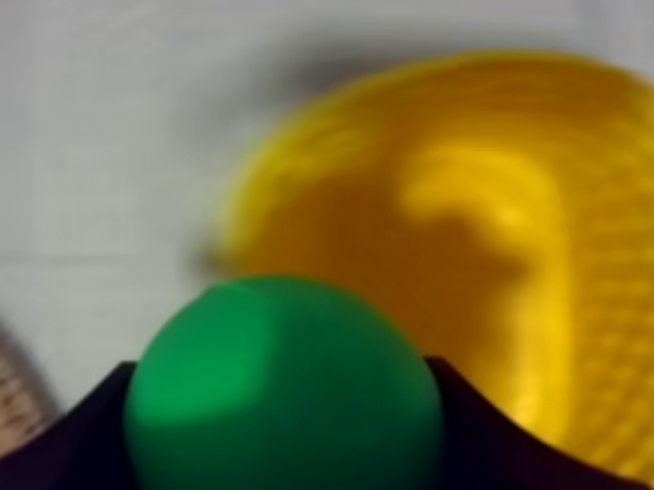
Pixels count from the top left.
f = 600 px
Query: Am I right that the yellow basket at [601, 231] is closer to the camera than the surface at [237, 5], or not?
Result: yes
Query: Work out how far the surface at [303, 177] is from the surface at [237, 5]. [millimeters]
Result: 132 mm
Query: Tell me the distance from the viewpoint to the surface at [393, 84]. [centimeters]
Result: 20.1 cm
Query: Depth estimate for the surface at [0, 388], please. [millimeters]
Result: 313 mm
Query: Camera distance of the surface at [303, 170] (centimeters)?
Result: 23.6 cm
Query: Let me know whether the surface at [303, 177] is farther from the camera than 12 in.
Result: no
